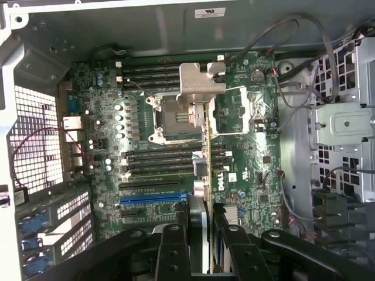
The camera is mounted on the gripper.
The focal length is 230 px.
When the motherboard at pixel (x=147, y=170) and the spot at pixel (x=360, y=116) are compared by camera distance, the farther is the motherboard at pixel (x=147, y=170).
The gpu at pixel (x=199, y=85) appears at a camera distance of 13.4 cm.
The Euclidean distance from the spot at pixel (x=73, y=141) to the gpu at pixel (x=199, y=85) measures 21.8 cm.
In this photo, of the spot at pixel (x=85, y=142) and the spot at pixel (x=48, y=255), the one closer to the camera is the spot at pixel (x=48, y=255).
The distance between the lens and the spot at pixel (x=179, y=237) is 9.8 cm.
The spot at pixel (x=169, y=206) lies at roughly 34.3 cm from the camera.
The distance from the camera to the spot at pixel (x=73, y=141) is 28.9 cm.
